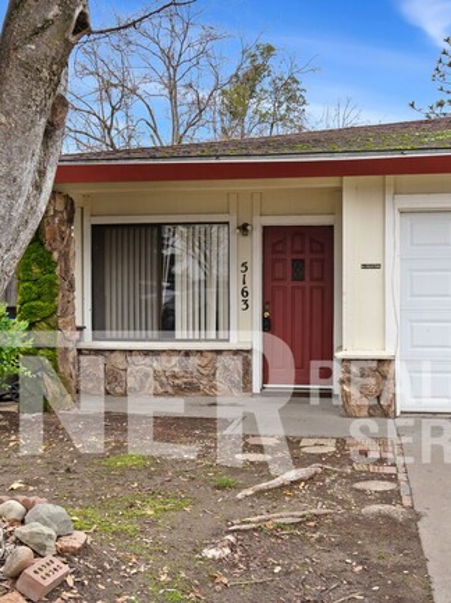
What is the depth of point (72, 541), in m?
2.82
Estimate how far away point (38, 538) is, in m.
2.71
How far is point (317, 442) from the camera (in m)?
5.59
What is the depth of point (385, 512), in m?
3.83
